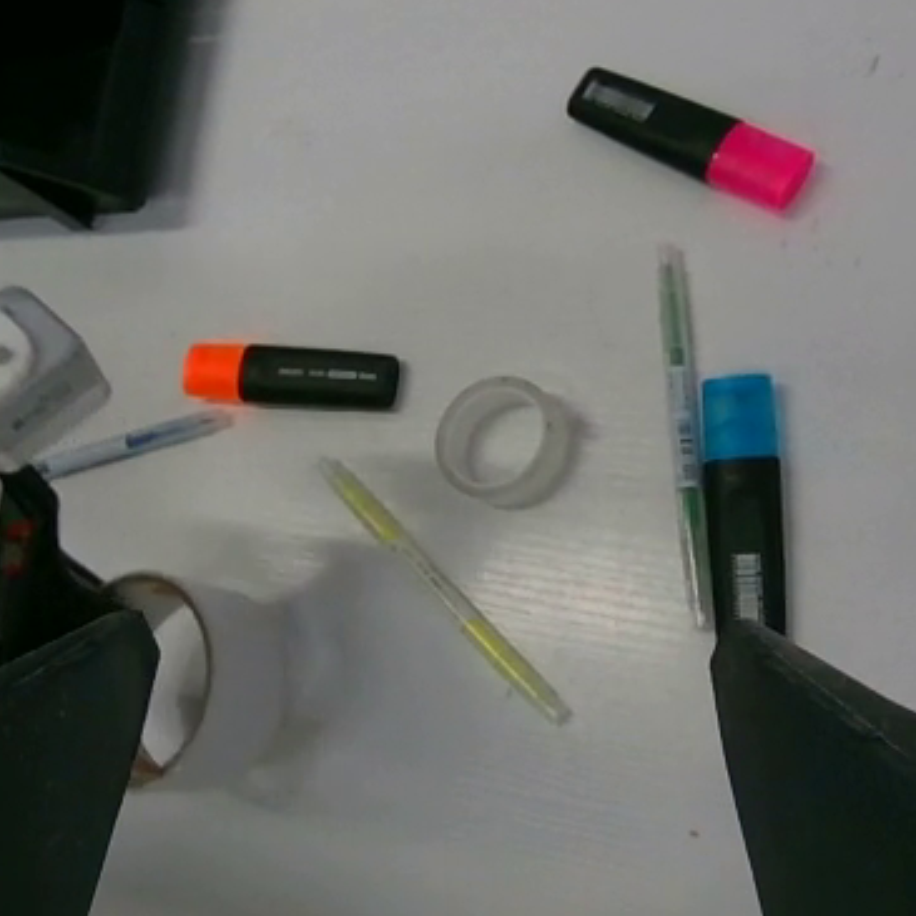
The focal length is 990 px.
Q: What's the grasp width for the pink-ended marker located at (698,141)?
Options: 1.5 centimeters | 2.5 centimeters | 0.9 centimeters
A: 2.5 centimeters
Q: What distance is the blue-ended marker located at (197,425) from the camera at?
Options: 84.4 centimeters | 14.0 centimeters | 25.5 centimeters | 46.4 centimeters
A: 46.4 centimeters
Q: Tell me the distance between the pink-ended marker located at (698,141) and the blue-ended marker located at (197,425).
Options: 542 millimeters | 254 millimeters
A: 254 millimeters
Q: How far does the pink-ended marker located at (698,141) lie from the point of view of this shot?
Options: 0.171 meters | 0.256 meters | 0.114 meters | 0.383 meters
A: 0.383 meters
